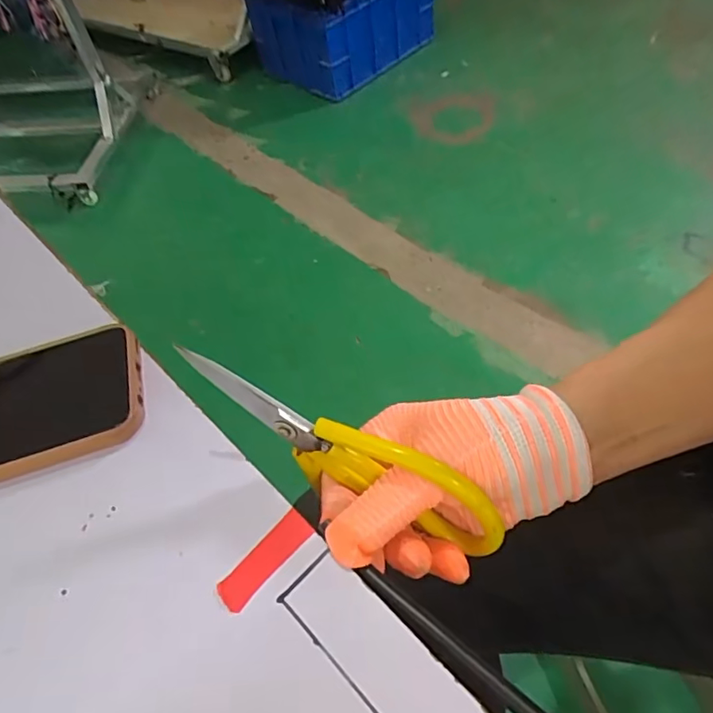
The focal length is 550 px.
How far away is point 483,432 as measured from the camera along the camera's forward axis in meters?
0.244

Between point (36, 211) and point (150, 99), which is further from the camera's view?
point (150, 99)

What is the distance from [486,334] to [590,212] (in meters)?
0.551

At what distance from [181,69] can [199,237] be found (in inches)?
27.39

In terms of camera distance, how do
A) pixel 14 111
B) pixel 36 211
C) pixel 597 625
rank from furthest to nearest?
pixel 14 111 > pixel 36 211 > pixel 597 625

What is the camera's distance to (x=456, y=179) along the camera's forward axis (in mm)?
1560

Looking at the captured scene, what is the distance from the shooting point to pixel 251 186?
4.949ft

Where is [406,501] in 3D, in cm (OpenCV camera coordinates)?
(2.2, 6.4, 24.0)

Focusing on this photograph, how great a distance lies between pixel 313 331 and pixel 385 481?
3.249 ft

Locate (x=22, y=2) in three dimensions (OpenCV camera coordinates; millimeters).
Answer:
(-692, -734, 1134)

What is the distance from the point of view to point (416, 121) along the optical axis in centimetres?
166.4

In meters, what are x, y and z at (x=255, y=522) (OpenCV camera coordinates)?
(-0.047, 0.077, 0.255)

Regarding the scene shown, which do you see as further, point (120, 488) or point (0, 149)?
point (0, 149)

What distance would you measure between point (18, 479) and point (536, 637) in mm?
313

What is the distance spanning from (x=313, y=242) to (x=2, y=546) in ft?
3.873

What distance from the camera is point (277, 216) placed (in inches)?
55.60

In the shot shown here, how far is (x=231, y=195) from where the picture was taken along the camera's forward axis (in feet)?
4.810

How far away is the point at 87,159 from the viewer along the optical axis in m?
1.454

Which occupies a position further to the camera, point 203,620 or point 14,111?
point 14,111

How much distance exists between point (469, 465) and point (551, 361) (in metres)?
0.951

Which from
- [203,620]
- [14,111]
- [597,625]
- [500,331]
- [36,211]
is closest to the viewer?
[203,620]

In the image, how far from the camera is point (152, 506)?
0.265 m

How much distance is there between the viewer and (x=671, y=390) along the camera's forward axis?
269 millimetres
